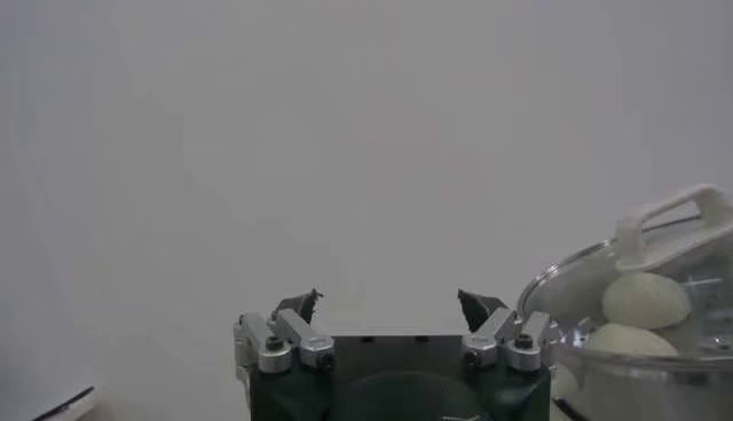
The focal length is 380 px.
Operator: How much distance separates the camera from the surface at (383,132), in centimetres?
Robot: approx. 58.8 cm
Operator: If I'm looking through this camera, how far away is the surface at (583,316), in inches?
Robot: approx. 16.4 in
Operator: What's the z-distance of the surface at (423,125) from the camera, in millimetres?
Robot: approx. 588 mm
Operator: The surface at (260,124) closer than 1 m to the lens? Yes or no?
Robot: yes
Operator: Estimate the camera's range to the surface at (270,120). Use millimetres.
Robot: approx. 585 mm
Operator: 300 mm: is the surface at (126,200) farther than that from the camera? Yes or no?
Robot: yes
